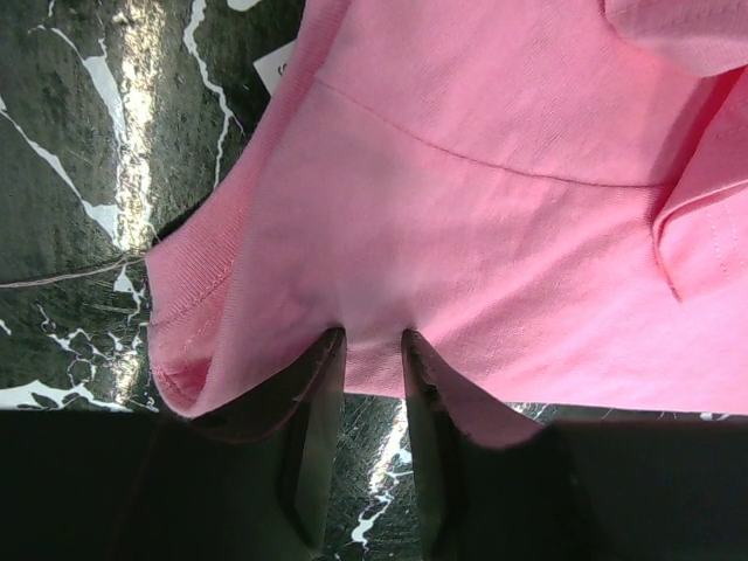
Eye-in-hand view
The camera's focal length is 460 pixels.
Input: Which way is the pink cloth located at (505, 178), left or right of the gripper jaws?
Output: right
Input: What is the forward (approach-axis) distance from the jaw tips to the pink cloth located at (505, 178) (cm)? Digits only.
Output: 2.7
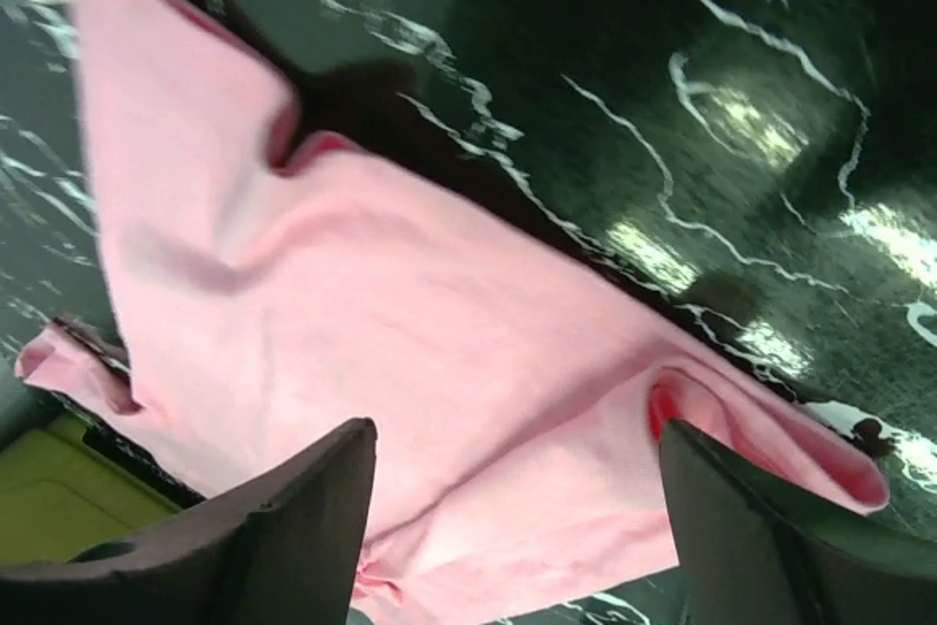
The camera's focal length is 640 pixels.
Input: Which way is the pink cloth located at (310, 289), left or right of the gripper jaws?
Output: left
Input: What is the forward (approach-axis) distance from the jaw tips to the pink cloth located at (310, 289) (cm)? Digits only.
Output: 10.4
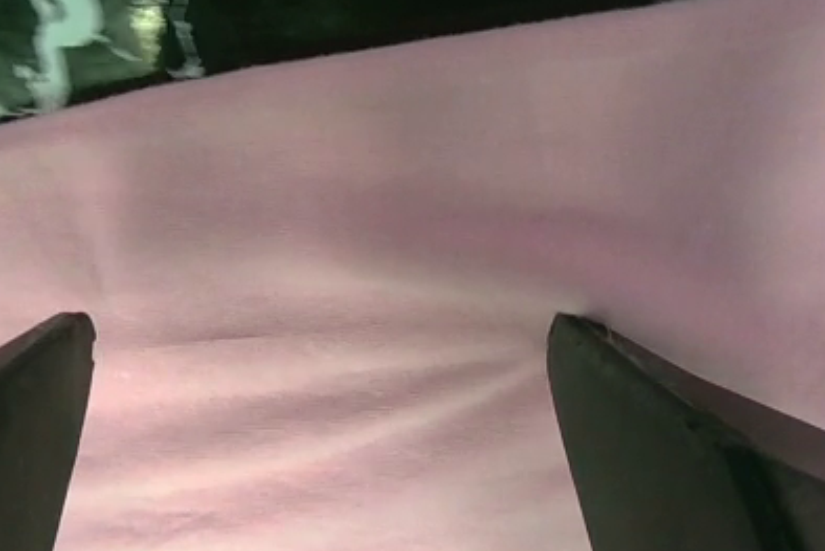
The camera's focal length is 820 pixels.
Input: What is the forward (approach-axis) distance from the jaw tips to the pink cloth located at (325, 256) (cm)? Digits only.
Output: 0.9
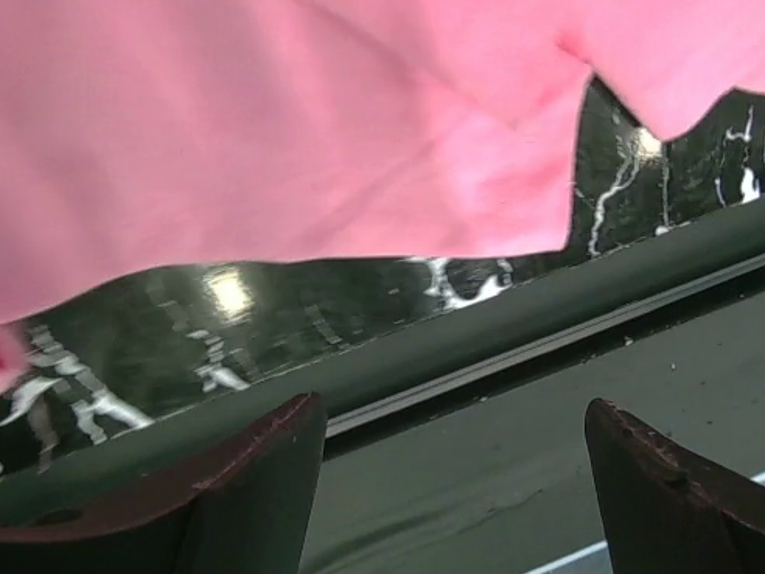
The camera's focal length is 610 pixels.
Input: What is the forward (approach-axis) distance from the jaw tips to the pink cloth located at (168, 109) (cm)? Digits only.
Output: 5.8
